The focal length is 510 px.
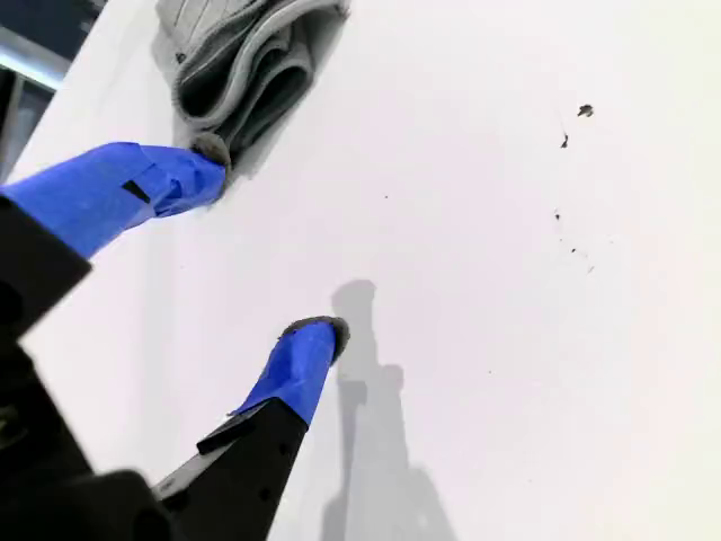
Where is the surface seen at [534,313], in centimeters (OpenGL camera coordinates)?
(4.1, -1.0, -12.2)

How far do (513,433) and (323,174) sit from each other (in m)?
0.109

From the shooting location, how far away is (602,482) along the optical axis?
104mm

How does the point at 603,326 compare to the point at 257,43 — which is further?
the point at 257,43

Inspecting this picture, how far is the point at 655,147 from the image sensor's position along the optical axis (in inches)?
4.59

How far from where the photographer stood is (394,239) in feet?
0.507

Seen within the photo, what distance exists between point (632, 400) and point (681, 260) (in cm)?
3.1

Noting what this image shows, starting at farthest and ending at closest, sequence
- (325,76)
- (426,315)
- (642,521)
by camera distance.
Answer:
(325,76) → (426,315) → (642,521)

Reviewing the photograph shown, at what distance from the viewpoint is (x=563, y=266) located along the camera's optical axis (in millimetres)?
121

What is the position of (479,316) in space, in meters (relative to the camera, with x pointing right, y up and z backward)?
(0.029, -0.012, -0.131)

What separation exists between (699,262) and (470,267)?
51 millimetres

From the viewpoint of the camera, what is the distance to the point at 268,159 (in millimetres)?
206

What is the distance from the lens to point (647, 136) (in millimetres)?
118

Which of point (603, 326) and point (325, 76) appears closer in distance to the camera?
point (603, 326)

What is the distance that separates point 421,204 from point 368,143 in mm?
35

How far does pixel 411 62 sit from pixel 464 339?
0.097m

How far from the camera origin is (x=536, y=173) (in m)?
0.133

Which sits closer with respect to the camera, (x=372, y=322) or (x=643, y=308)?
(x=643, y=308)

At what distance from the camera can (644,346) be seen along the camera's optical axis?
0.350 feet

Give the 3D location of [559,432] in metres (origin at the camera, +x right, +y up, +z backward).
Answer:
(0.042, -0.035, -0.111)

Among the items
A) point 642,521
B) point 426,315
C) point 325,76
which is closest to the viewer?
point 642,521

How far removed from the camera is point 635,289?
0.111 metres
